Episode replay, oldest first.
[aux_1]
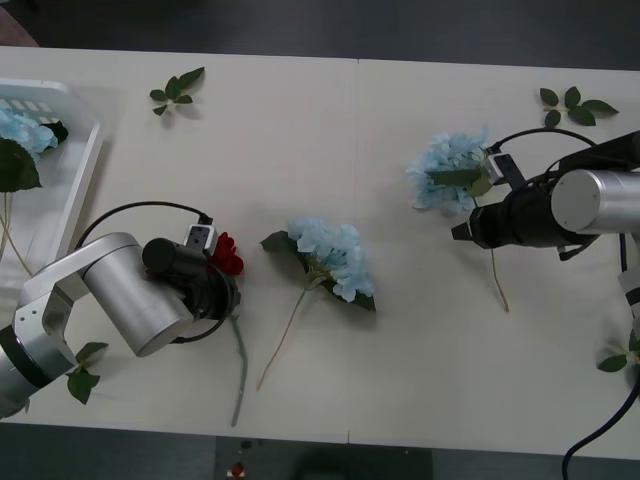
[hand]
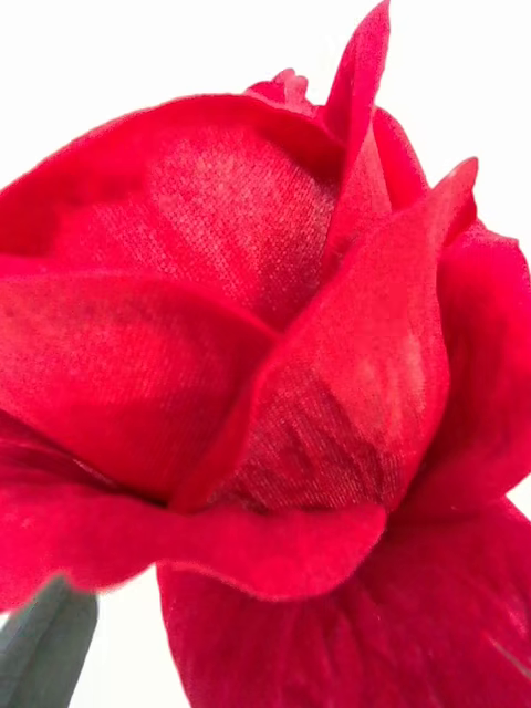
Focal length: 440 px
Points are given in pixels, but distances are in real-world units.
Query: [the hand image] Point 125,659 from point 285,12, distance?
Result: 15.7 cm.
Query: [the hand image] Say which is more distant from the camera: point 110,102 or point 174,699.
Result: Point 174,699.
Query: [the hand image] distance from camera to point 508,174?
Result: 9.5 cm.
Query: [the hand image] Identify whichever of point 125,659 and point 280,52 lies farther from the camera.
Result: Point 125,659.
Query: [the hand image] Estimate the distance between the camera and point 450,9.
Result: 8.9 cm.
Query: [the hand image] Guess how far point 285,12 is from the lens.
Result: 8.8 cm.
